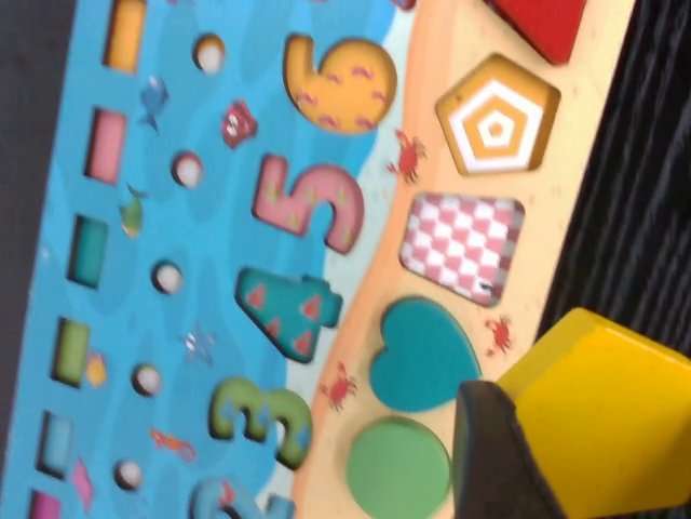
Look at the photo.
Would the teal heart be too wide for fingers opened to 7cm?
no
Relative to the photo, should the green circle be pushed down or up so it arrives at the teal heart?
up
